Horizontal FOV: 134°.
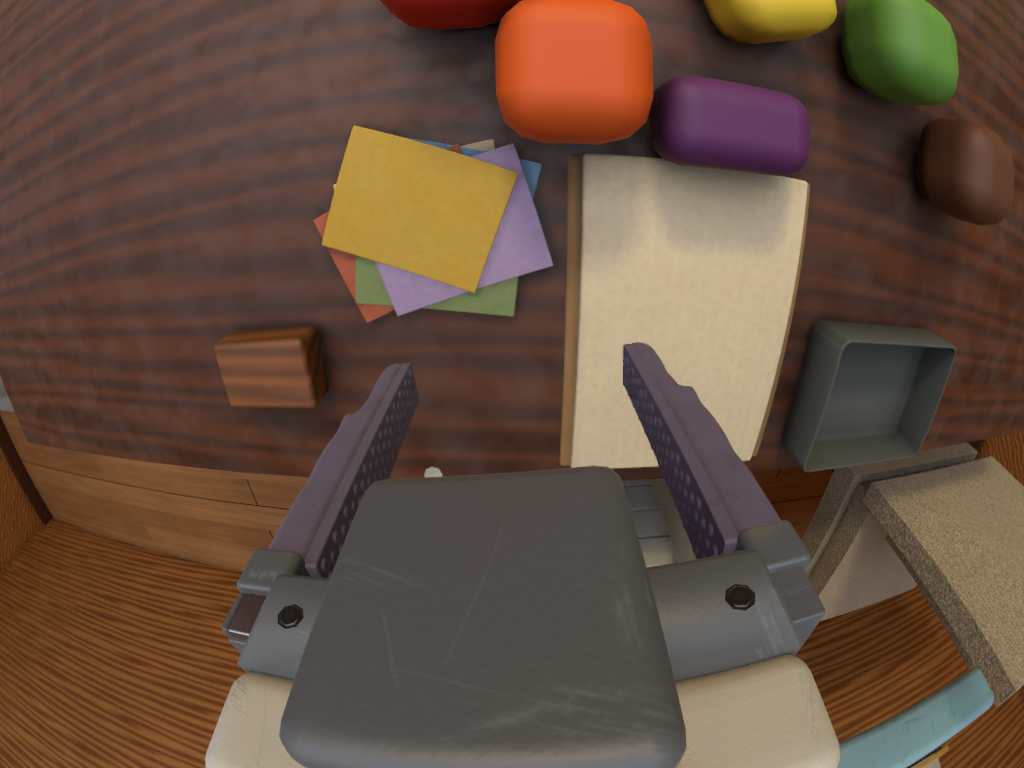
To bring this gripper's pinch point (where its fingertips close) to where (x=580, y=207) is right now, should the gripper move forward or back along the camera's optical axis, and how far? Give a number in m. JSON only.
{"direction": "forward", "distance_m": 0.117}

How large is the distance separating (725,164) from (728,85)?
0.169 ft

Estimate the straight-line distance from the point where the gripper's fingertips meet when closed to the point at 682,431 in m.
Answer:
0.08

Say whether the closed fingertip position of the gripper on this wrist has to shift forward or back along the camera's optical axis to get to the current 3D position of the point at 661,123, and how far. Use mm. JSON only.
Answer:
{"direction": "forward", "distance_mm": 54}

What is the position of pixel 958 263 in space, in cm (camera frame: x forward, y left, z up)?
(27.9, -47.3, 12.8)

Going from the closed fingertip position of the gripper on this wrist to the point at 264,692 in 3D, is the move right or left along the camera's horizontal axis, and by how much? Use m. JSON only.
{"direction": "left", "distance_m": 0.036}

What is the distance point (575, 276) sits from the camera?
0.31 meters

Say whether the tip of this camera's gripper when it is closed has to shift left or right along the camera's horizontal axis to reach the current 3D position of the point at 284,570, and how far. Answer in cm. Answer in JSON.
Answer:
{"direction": "left", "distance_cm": 4.7}

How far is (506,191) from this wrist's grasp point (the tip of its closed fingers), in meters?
0.16

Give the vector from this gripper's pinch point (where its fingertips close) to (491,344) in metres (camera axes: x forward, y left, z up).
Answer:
(0.167, 0.018, 0.026)

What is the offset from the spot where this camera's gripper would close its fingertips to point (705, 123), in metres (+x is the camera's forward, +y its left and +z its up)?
(0.037, -0.109, 0.146)

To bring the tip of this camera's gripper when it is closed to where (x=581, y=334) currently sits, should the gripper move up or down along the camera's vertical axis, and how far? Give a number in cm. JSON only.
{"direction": "up", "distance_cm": 3.2}

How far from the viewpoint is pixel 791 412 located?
35.3cm

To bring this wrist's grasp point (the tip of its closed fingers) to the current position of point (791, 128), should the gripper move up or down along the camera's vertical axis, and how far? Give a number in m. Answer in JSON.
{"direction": "up", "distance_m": 0.153}

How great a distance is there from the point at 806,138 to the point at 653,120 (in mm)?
102

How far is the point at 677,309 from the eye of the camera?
31.0 cm

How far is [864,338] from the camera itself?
0.910 ft

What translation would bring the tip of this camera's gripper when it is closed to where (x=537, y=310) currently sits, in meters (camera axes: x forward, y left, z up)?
(0.154, -0.017, 0.050)

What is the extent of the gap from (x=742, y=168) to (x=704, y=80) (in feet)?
0.20

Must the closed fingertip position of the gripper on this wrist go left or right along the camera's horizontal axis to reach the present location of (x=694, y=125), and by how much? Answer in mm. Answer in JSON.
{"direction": "right", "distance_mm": 103}
